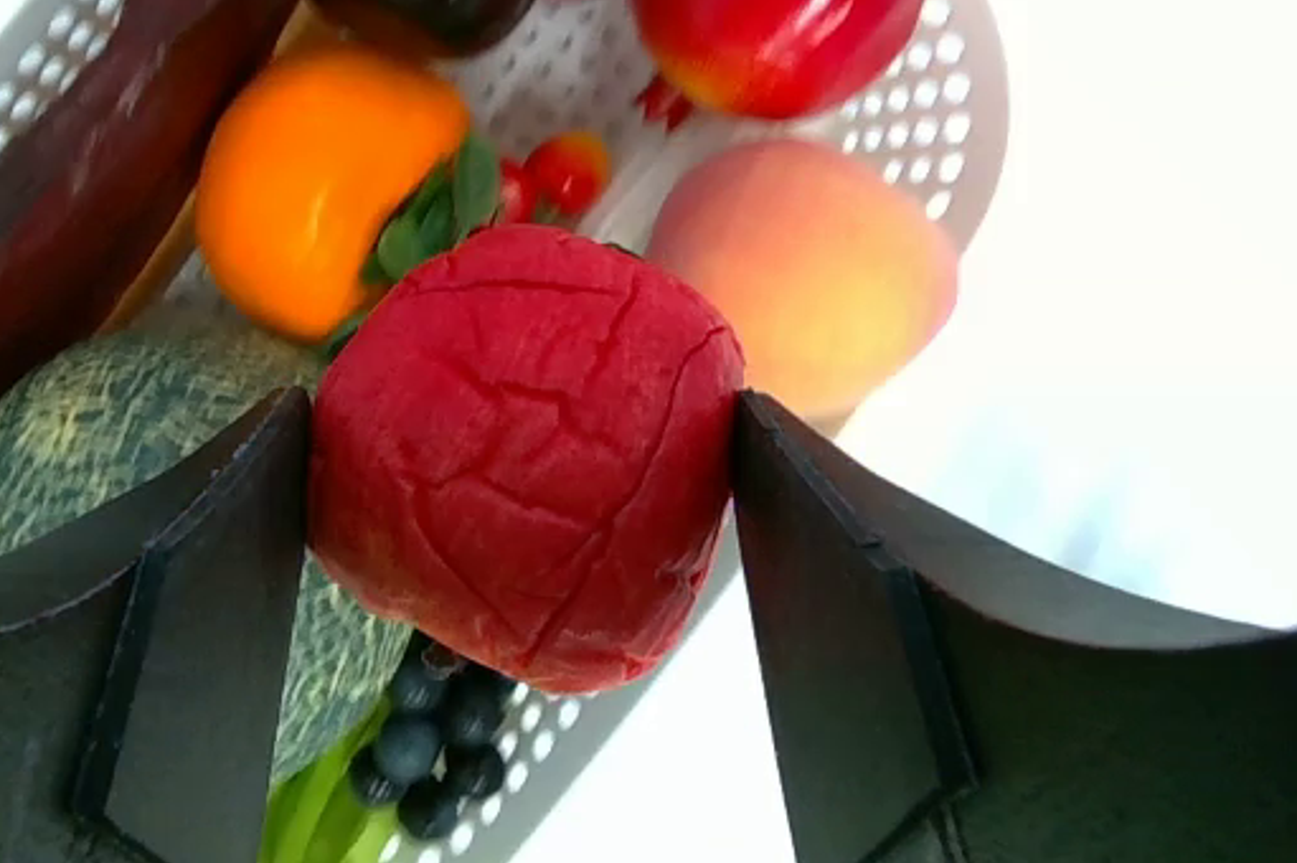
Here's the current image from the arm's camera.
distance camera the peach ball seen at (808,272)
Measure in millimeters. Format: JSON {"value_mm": 239}
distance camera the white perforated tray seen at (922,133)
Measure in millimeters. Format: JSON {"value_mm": 312}
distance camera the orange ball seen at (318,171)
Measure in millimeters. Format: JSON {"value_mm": 245}
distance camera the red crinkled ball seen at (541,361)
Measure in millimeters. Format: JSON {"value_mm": 129}
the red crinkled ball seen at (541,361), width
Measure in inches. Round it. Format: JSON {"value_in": 2}
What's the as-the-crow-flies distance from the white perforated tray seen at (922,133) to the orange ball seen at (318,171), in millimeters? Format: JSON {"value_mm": 189}
